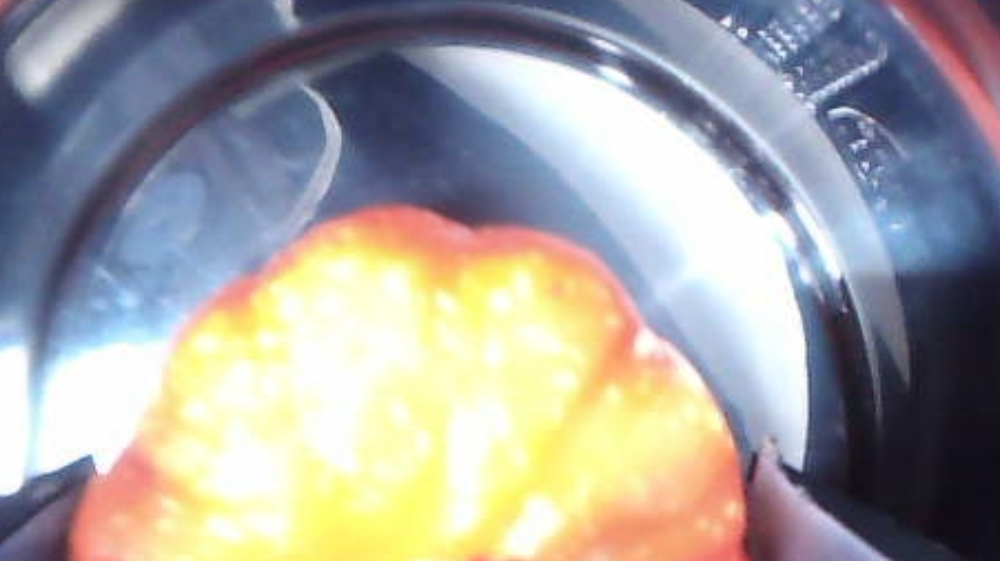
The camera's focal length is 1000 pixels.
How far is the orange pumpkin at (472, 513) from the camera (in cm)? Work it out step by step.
Actual size ≈ 6.9 cm
Edge pixels: (78, 513), (743, 513)
Size in the image = 743 − 78 = 665 px
Distance from the camera = focal length × actual size ÷ size in the image = 1000 × 6.9 ÷ 665 = 10.4 cm
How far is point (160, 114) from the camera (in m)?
0.169
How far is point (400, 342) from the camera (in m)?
0.098
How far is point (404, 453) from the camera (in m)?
0.097
